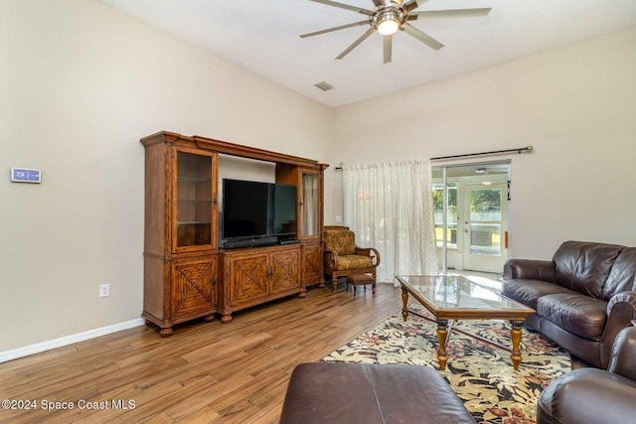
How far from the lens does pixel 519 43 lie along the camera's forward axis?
136 inches

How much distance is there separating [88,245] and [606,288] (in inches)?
192

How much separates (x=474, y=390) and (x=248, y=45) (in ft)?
13.4

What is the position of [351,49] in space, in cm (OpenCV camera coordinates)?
(33, -160, 280)

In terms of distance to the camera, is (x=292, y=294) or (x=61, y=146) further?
(x=292, y=294)

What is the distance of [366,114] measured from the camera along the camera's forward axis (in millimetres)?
5277

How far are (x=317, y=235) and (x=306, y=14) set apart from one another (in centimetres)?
292

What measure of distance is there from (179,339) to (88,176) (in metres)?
1.79

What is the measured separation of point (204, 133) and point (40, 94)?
1503 mm

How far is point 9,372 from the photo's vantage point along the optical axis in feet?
7.01

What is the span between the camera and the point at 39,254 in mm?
2467

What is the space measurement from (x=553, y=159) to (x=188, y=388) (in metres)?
4.59

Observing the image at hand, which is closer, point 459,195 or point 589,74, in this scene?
point 589,74

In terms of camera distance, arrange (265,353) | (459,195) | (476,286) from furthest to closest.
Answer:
(459,195) → (476,286) → (265,353)

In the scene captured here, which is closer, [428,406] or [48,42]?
[428,406]

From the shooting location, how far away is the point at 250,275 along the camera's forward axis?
3436 mm

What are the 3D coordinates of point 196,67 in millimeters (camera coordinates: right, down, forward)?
(-1506, -1795, 3525)

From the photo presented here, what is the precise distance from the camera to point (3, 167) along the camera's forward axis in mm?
2309

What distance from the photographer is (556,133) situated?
3.57 metres

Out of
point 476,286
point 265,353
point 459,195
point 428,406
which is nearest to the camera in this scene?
point 428,406

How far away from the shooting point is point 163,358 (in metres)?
2.36

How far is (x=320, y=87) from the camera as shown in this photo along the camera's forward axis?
475 centimetres

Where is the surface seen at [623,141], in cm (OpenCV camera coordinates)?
(344, -79, 321)
